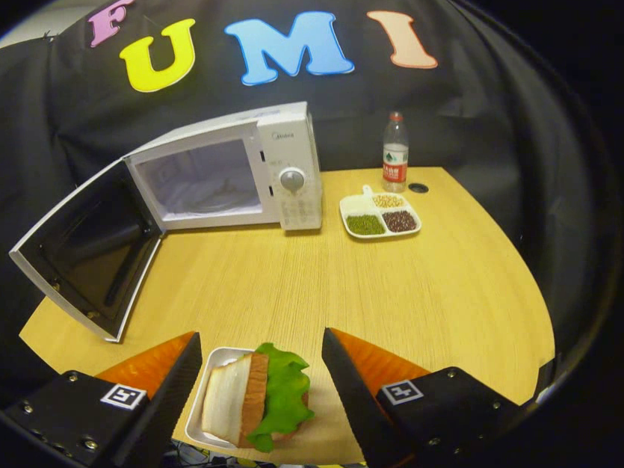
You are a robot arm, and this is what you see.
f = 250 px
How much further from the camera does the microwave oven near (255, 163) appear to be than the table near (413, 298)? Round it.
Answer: Estimated 0.07 meters.
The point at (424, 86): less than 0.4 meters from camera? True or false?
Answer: false
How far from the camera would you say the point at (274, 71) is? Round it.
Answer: Somewhere near 0.54 meters.
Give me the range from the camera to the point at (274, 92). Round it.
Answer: Roughly 0.59 meters from the viewpoint.
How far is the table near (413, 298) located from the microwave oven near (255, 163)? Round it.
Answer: They're about 0.37 meters apart.
